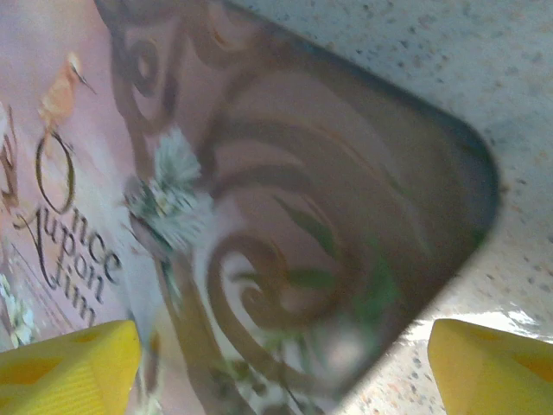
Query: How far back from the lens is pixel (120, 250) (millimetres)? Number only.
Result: 249
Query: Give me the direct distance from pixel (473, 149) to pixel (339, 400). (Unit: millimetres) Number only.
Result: 130
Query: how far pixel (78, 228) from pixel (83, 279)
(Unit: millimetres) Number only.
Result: 46
